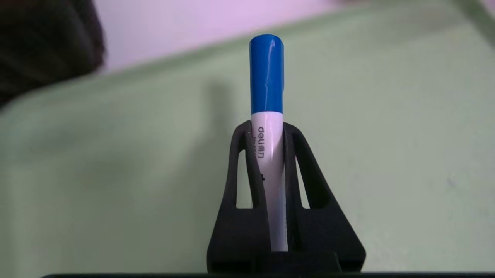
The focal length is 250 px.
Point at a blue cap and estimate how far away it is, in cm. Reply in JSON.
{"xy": [267, 77], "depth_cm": 11.8}
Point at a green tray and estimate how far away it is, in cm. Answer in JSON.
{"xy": [386, 154], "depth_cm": 17.2}
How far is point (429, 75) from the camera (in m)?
0.195
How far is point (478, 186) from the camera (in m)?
0.166
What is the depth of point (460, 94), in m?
0.190
